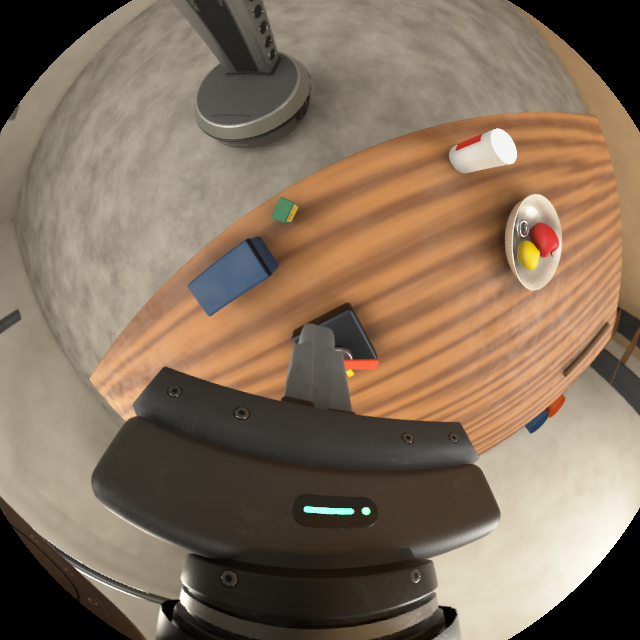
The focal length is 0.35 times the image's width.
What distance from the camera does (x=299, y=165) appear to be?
2.993 feet

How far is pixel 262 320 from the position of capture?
1.059 ft

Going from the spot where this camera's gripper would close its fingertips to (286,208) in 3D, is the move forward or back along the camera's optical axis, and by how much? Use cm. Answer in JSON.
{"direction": "forward", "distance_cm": 6.2}

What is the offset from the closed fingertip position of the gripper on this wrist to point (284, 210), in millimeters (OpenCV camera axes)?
(-34, -128, 63)

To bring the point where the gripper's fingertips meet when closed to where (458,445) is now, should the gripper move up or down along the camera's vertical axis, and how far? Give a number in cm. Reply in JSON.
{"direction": "down", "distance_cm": 3.1}

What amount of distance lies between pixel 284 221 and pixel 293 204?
0.021 meters

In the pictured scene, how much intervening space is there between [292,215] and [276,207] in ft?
0.110

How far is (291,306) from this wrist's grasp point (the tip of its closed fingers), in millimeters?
169

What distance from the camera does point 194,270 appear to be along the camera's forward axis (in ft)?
0.949

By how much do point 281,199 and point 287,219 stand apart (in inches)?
0.92

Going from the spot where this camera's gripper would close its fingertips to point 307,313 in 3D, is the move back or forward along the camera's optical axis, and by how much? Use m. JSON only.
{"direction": "forward", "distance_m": 0.166}

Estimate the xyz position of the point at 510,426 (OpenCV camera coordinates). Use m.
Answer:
(0.618, 0.346, 0.479)

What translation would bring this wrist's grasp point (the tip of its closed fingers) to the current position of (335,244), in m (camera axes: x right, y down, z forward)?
(0.023, -0.110, 0.126)

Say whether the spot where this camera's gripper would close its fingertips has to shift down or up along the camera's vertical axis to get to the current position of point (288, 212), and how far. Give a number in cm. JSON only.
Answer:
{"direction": "up", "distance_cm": 12.6}

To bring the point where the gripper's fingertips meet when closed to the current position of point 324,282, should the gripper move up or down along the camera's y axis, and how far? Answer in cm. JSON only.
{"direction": "up", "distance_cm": 6.3}

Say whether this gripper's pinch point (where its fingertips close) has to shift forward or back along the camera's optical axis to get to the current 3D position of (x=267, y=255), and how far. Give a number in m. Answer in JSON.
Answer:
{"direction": "forward", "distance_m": 0.106}

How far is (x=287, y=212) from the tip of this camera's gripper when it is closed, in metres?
0.145

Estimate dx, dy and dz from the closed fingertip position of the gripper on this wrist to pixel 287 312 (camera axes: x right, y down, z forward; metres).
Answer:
(-0.043, -0.023, 0.165)

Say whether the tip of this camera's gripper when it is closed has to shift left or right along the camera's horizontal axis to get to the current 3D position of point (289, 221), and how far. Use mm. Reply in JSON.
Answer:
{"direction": "left", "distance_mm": 33}

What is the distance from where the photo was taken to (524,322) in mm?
325
